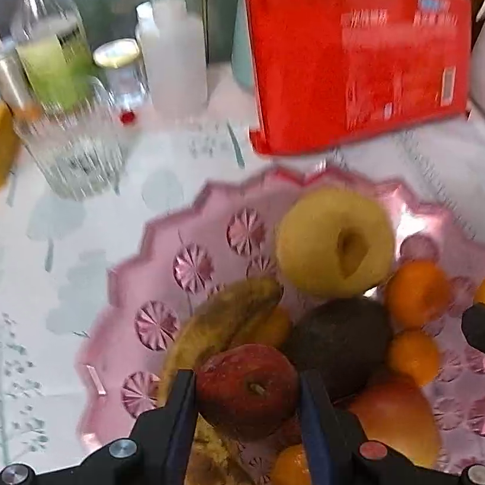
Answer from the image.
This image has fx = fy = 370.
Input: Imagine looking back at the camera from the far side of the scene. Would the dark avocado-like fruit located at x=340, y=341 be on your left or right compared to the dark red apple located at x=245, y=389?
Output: Left
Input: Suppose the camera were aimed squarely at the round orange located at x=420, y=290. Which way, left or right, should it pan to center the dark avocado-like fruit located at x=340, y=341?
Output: Left
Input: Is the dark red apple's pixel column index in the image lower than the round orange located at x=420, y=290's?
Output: Yes
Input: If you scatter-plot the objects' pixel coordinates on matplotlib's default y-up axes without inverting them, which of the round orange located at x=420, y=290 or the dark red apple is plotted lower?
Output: The round orange
